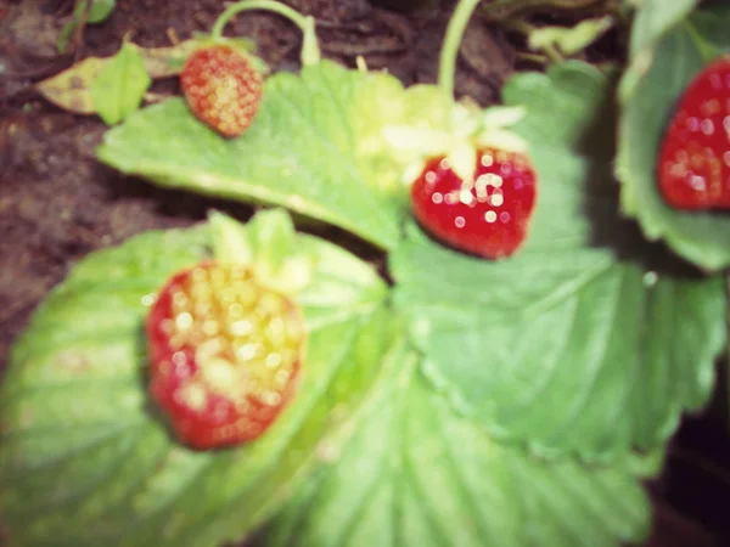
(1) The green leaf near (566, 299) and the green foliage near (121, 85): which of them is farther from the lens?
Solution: I think the green foliage.
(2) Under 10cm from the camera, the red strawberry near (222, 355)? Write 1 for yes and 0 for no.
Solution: 0
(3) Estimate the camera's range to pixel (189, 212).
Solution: Depth: 20.3cm.
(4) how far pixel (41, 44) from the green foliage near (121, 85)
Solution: Best guess: 2.5cm.
